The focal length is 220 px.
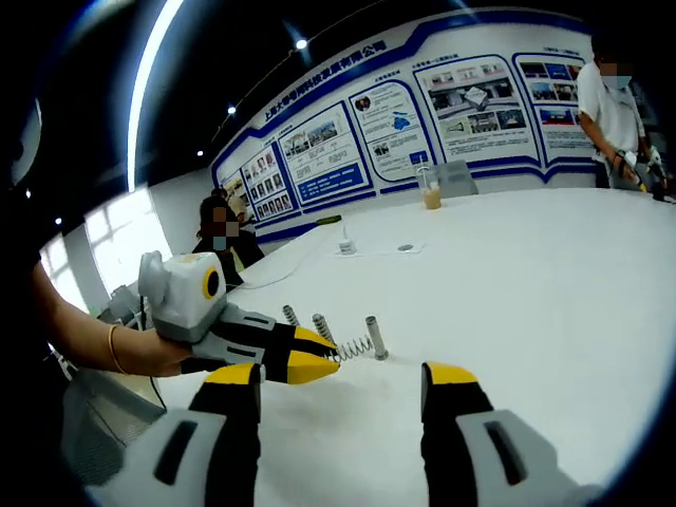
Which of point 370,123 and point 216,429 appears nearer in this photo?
point 216,429

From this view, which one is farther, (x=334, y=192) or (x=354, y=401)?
(x=334, y=192)

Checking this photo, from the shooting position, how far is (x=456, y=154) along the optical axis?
1706 millimetres

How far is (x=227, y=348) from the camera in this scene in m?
0.16

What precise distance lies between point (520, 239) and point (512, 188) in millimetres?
1800

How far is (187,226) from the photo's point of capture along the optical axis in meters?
3.90

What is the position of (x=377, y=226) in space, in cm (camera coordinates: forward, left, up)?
(84.0, -13.7, 13.3)

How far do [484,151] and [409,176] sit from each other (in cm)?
83.6

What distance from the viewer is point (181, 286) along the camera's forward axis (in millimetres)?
139

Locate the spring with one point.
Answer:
(357,345)

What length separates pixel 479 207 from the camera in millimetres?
667

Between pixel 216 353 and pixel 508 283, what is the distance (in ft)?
1.25

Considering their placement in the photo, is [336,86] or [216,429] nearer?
[216,429]

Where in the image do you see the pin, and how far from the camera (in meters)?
(375, 335), 0.232 meters

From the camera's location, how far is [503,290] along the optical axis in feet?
0.85

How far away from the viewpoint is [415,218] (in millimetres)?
787

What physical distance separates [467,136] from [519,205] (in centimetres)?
148.5

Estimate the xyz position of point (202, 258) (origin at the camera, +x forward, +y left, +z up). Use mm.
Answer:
(164, 120, 3)

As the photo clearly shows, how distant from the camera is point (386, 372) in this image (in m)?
0.22
